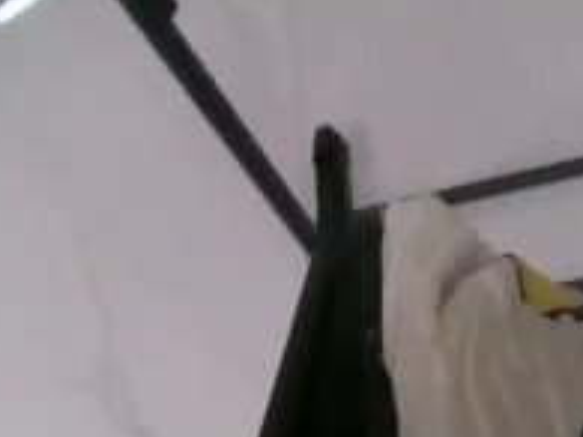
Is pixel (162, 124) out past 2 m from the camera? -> no
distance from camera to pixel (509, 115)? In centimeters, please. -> Pixel (509, 115) sits about 112.5 cm away.
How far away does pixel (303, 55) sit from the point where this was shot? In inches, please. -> 50.5 in.
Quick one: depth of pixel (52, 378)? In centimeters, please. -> Roughly 116.9 cm.
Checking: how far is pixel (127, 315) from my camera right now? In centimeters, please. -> 117.5 cm.
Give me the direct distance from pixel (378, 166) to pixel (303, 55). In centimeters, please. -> My estimate is 21.5 cm.
